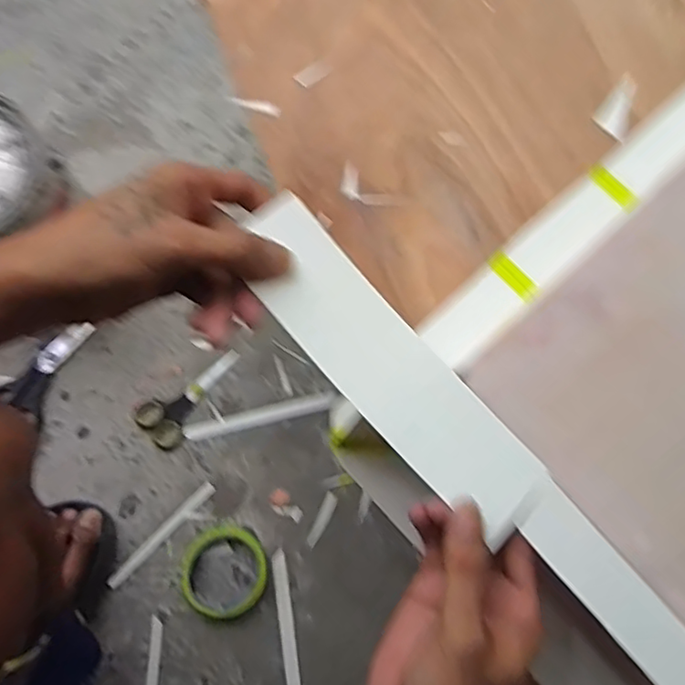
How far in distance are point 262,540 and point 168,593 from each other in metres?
0.12

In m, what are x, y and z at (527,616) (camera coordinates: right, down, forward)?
(0.095, 0.140, 0.310)

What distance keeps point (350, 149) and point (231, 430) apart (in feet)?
1.18

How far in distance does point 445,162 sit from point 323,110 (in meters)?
0.12

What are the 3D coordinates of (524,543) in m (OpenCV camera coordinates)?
(0.099, 0.109, 0.329)

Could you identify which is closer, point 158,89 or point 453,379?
point 453,379

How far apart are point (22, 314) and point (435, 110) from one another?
41.0 centimetres

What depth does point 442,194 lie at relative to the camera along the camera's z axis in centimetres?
54.4

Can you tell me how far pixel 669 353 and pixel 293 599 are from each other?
1.617ft

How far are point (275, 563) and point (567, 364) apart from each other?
45.2cm

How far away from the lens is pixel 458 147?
0.56 metres

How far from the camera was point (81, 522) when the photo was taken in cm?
66.8

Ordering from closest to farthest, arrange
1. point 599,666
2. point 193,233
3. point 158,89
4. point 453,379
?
1. point 193,233
2. point 453,379
3. point 599,666
4. point 158,89

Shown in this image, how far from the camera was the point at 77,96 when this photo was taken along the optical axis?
2.664 ft

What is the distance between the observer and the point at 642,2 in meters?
0.60

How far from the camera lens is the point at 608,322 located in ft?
1.23

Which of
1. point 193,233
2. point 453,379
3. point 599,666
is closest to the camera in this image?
point 193,233

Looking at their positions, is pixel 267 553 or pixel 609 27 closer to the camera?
pixel 609 27

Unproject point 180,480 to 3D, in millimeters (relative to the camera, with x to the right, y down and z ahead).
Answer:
(-189, 161, 704)

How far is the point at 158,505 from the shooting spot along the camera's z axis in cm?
69.8

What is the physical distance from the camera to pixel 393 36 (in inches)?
22.52

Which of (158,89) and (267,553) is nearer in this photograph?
(267,553)

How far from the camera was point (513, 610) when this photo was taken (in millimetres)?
311
